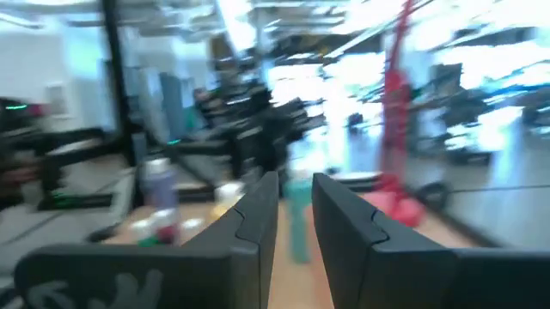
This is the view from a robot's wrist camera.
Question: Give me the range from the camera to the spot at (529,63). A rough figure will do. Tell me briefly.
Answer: Approximately 3.9 m.

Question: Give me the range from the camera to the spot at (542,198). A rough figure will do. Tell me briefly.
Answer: Approximately 2.6 m.

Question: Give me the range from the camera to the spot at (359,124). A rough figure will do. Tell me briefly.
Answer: Approximately 4.7 m.

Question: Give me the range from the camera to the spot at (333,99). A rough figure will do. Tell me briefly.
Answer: Approximately 4.6 m.

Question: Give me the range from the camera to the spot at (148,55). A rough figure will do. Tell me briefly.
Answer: Approximately 4.3 m.

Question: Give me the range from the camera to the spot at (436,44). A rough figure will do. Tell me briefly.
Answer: Approximately 4.3 m.

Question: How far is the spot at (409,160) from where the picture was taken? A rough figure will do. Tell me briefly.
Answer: Roughly 4.3 m.

